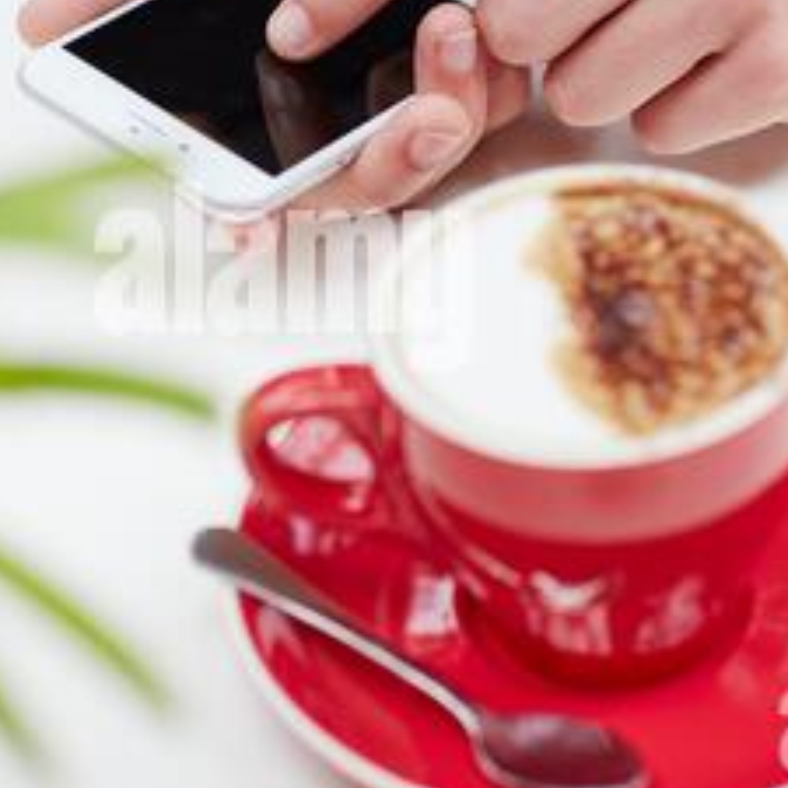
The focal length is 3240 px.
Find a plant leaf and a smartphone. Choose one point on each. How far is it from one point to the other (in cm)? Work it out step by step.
Plant leaf: pixel (33, 383), depth ≈ 60.0 cm
Smartphone: pixel (232, 75), depth ≈ 92.9 cm
Difference in the image plane ≈ 8.8 cm
Depth difference = 92.9 - 60.0 = 32.9 cm
Distance = sqrt(difference in the image plane^2 + depth difference^2) = sqrt(8.8^2 + 32.9^2) = 34.1 cm
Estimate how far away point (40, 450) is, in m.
0.844
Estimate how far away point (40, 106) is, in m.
0.964
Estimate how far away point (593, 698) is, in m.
0.744
